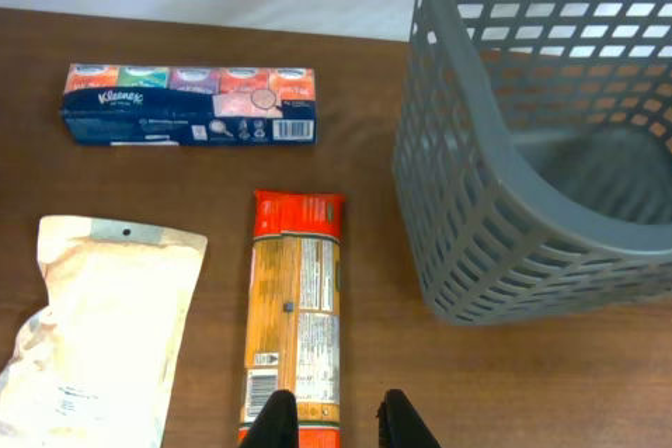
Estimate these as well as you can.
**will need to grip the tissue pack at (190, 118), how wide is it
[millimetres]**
roughly 84 mm

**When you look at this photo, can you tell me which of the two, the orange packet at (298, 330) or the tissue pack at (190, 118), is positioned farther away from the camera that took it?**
the tissue pack

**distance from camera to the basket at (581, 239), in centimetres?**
roughly 19.2 cm

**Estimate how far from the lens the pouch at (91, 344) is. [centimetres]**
roughly 39.9 cm

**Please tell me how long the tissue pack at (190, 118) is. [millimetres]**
roughly 263 mm

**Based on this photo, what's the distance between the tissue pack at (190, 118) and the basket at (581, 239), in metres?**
roughly 0.427 m

